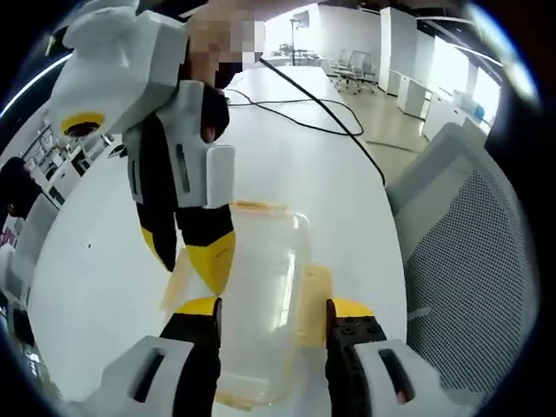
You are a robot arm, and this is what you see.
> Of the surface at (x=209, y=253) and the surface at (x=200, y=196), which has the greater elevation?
The surface at (x=200, y=196)
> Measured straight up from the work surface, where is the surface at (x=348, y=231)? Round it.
0 in
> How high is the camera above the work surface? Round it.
8 in
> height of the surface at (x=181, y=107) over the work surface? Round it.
7 in
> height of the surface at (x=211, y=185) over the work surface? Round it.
6 in
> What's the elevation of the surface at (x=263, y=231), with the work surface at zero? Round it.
0 in
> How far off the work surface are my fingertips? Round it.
3 in
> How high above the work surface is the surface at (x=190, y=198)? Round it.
6 in
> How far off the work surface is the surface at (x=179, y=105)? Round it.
7 in
